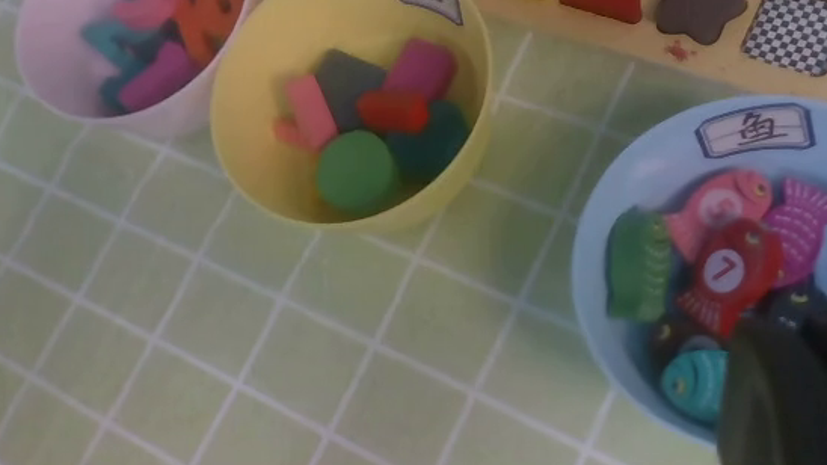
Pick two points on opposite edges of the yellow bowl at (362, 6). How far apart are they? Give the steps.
True size ≈ 11.5 cm
Edge pixels: (213, 93), (489, 93)
Apparent size = 489 − 213 = 276 px
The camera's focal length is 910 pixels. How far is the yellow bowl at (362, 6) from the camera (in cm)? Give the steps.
Distance = focal length × true size / apparent size = 910 × 11.5 / 276 = 37.9 cm
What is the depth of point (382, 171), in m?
0.370
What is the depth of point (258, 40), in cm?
39.3
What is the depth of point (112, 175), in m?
0.447
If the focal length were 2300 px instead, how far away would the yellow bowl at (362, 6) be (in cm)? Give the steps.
Distance = focal length × true size / apparent size = 2300 × 11.5 / 276 = 95.8 cm
